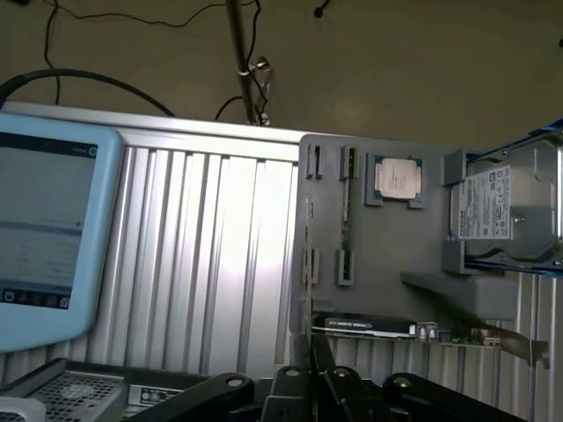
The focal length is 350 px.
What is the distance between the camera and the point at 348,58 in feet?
4.233

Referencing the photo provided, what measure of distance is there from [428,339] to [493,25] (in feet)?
4.994

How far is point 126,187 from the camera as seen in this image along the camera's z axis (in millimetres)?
374

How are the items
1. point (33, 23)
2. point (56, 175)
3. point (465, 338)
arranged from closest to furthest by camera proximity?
point (465, 338), point (56, 175), point (33, 23)

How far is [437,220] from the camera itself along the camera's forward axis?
1.244 feet

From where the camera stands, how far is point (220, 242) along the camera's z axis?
37.6 centimetres

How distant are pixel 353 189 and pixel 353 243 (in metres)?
0.059

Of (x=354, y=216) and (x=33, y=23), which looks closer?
(x=354, y=216)

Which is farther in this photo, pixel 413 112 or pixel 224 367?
pixel 413 112

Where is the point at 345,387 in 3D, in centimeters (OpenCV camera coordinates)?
(1.8, 4.8, 9.7)

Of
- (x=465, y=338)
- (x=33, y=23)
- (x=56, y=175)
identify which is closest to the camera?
(x=465, y=338)

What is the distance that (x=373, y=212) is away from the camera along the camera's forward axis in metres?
0.377

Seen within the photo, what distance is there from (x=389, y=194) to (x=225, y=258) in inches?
7.38

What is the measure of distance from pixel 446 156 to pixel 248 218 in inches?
8.97

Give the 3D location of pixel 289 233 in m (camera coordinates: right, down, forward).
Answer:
(0.010, 0.020, 0.380)

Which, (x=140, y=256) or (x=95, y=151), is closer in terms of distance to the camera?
(x=95, y=151)

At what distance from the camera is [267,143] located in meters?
0.387

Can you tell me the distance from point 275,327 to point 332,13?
51.11 inches

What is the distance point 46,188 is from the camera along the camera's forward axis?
1.120 feet

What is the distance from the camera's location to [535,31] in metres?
1.348

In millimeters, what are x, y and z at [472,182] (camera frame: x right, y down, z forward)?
(188, -32, 336)

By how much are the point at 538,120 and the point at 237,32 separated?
1.362m

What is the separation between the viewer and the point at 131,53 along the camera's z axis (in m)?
1.243
